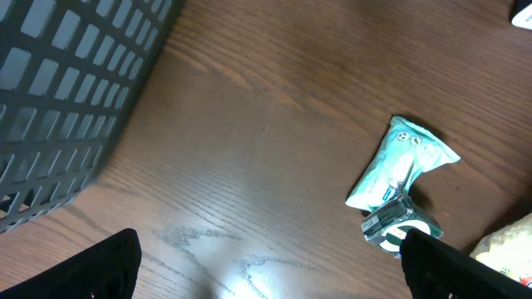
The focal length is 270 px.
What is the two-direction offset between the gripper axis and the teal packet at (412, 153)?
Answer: Move 168 mm right and 67 mm down.
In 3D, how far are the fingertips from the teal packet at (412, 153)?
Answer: It's 275 mm.
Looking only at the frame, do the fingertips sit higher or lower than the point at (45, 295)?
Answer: In the frame, the fingertips appear higher than the point at (45, 295).
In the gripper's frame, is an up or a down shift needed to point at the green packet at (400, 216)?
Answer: The gripper should go down.
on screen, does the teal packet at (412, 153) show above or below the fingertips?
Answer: The teal packet at (412, 153) appears above the fingertips in the image.
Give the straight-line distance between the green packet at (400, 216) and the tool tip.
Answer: Looks like 244 mm.
